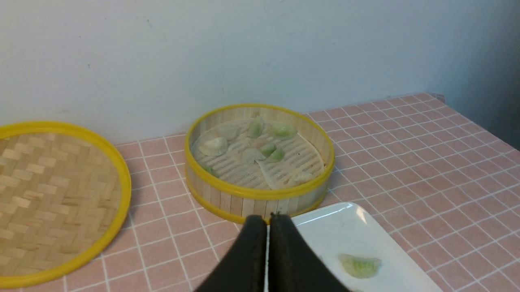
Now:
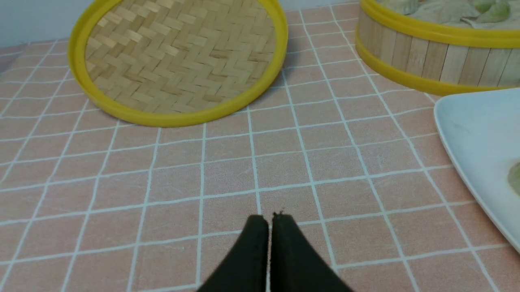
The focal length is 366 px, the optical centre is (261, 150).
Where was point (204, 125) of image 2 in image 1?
[64, 278]
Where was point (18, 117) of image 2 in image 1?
out of view
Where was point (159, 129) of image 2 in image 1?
[21, 290]
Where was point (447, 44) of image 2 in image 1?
[242, 198]
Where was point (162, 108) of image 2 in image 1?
[22, 267]
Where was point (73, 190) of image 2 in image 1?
out of view
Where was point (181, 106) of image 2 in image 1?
[40, 263]
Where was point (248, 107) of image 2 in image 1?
[101, 253]
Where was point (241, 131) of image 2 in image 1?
[98, 279]
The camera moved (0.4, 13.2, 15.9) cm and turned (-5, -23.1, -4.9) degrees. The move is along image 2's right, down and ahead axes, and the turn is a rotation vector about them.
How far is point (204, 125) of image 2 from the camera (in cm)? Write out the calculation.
In image 1: (64, 278)
Lens distortion: small
With the camera's turn undone = (64, 278) rotated by (5, 23.1, 4.9) degrees = (223, 221)
Shift in y = 221 - 125 = 96 px
Pixels from centre = 221 - 150 = 71 px
Depth = (focal length · move down - pixels from centre · move ahead) / shift = (366 · 13.2 - 71 · 15.9) / 96 = (4831.2 - 1128.9) / 96 = 3702.3 / 96 = 38.6 cm
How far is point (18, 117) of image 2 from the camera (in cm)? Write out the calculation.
In image 1: out of view, so can't triangulate
Depth ≈ 42.8 cm
